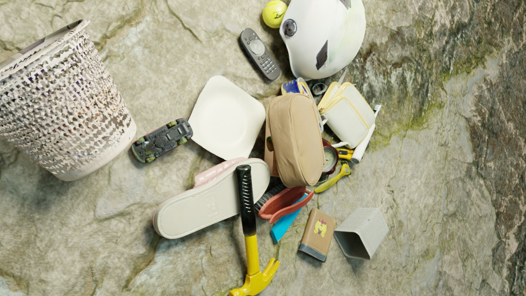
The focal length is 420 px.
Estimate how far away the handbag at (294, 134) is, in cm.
92.0
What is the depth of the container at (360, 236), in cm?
109.4
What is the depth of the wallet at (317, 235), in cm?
104.1
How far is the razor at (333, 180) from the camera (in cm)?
109.0
